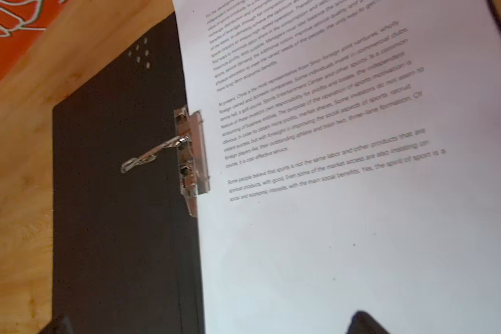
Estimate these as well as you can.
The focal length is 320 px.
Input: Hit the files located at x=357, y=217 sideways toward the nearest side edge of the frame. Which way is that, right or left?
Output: Right
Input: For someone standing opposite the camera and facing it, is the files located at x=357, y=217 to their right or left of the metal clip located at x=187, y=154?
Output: Left
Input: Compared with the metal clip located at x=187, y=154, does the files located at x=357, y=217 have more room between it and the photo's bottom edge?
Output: No
